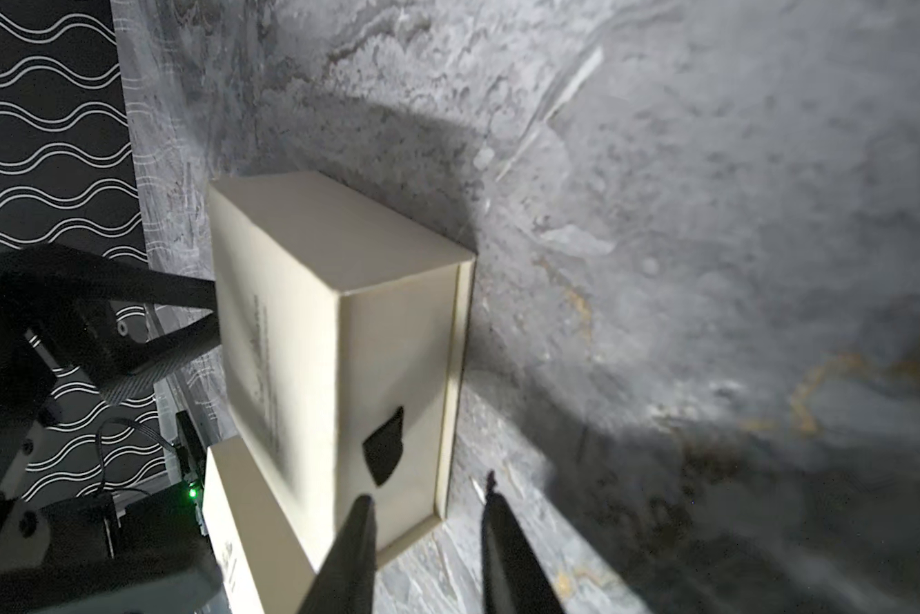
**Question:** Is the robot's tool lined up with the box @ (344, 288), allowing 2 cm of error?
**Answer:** no

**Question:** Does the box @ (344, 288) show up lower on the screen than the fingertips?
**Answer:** no

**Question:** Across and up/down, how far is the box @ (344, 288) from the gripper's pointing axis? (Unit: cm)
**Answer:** 1.7 cm to the left; 4.5 cm up

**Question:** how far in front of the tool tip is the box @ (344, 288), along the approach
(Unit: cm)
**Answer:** approx. 1.1 cm

